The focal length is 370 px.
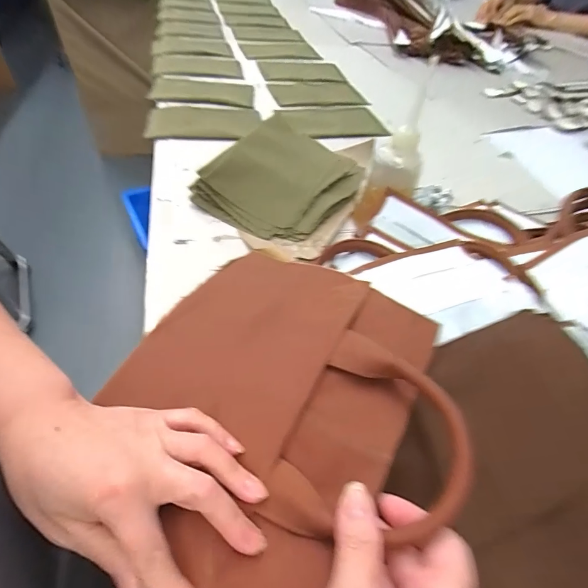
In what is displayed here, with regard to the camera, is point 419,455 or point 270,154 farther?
point 270,154

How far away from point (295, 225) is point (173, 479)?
0.301 m

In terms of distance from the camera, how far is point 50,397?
0.777ft

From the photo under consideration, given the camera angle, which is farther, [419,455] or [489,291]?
[489,291]

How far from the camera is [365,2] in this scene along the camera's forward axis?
121.2cm

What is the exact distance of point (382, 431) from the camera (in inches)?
10.03

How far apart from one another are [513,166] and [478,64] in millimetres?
504

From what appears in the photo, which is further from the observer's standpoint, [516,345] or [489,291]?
[489,291]

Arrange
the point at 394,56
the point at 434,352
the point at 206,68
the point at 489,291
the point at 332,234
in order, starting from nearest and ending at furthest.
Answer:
the point at 434,352 < the point at 489,291 < the point at 332,234 < the point at 206,68 < the point at 394,56

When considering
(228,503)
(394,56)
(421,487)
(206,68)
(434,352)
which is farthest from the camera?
(394,56)

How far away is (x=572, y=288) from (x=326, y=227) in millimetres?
250

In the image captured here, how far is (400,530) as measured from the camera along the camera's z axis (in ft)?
0.679

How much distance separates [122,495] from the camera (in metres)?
0.205

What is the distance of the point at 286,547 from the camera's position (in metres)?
0.225

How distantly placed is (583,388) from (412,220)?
218 mm

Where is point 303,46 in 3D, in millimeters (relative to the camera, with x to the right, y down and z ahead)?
(26, -689, 1007)

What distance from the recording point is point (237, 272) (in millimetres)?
363

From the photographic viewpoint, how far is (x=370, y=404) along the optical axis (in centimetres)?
26.6

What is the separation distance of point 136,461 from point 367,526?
5.45 inches

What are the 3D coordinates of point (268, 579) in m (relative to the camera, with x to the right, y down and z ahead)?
(-0.015, 0.167, 0.217)

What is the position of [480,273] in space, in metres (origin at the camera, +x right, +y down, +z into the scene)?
(0.182, -0.020, 0.364)

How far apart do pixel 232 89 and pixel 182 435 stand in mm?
715

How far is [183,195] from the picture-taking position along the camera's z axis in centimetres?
46.2
